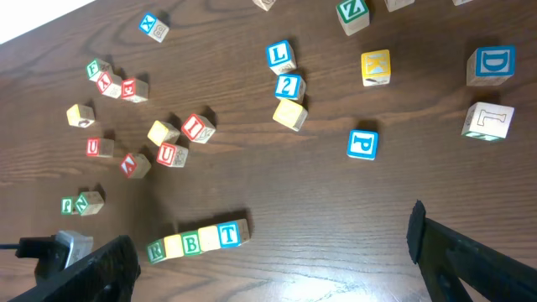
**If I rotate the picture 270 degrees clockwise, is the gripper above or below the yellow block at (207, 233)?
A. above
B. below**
A

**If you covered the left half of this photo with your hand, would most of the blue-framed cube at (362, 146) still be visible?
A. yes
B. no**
A

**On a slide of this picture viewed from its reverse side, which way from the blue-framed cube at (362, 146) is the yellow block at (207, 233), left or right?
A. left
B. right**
B

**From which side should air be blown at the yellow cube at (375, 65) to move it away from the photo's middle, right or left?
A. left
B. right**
A

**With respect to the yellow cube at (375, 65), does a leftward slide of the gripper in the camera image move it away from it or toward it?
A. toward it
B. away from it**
B

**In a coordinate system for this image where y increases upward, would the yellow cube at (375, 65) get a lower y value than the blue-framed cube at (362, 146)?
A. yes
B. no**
B

